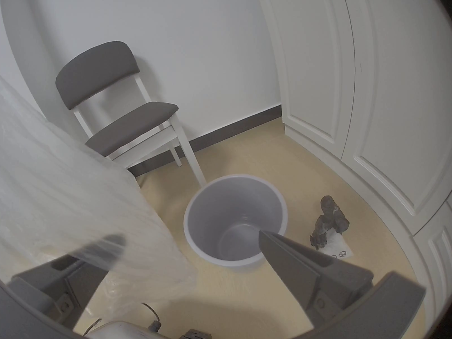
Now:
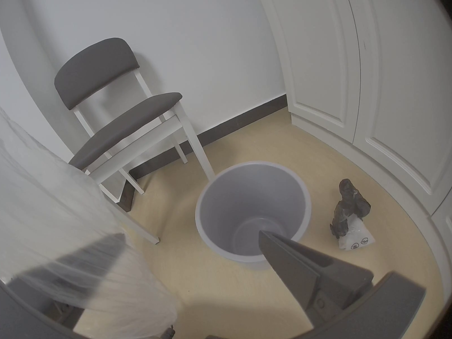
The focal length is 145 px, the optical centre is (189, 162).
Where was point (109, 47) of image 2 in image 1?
[110, 49]
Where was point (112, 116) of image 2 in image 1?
[112, 118]
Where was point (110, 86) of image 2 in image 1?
[110, 89]
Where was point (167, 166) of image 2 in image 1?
[162, 168]
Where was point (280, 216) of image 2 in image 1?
[263, 225]
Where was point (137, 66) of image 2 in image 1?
[137, 70]
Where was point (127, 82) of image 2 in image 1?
[127, 86]
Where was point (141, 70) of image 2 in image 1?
[141, 75]
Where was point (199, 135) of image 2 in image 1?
[192, 141]
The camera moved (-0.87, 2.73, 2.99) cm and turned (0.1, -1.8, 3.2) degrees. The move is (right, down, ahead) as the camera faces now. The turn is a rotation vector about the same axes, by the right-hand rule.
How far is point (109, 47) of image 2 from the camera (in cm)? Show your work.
Same point in image 1: (110, 49)
Lens distortion: too large to triangulate
Estimated depth ≈ 48.6 cm
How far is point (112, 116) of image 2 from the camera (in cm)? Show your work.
Same point in image 1: (112, 118)
Lens distortion: too large to triangulate
Estimated depth ≈ 76.7 cm
